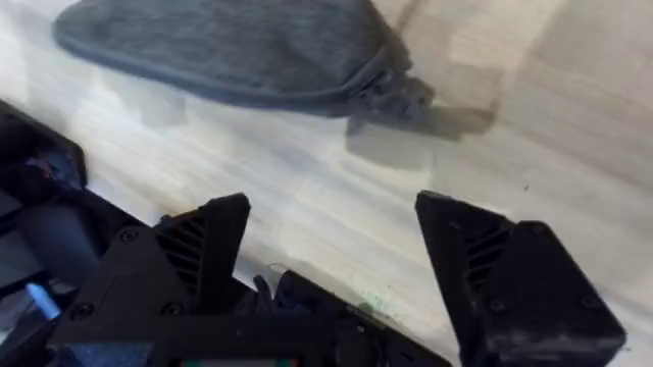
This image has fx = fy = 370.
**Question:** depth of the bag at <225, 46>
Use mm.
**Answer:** about 236 mm

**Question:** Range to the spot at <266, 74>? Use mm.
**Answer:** about 232 mm

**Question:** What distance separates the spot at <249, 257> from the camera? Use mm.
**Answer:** about 430 mm

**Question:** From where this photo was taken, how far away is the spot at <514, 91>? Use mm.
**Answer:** about 235 mm

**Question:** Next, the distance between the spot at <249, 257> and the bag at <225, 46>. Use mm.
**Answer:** about 263 mm

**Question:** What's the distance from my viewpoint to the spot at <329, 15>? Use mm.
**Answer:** about 232 mm

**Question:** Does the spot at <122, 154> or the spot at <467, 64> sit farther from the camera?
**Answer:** the spot at <122, 154>

